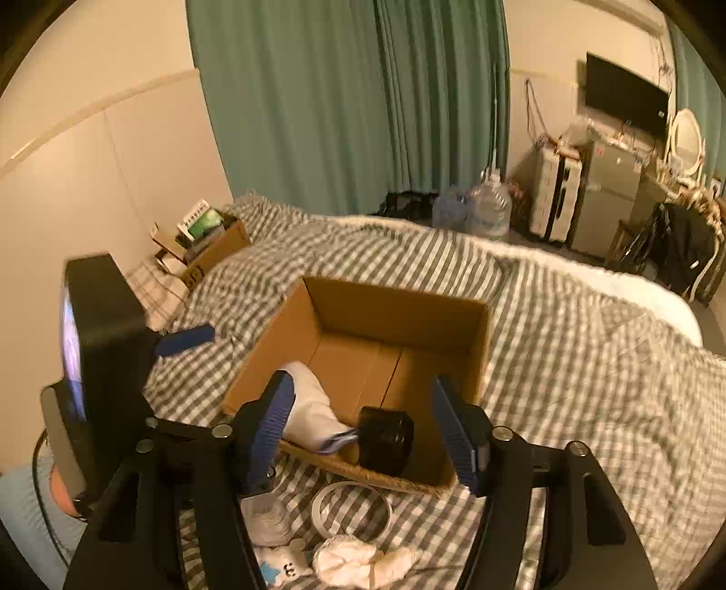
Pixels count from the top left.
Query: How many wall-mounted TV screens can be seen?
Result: There is one wall-mounted TV screen.
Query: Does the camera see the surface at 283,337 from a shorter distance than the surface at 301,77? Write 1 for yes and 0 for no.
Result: 1
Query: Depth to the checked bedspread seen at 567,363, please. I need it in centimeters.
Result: 25.6 cm
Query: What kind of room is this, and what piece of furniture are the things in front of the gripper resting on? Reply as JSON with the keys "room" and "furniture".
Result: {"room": "bedroom", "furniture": "bed"}
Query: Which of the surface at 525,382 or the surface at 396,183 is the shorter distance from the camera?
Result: The surface at 525,382
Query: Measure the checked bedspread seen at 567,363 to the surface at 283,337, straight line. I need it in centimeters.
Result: 33.8 cm
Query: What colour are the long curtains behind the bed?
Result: The long curtains are a teal green.
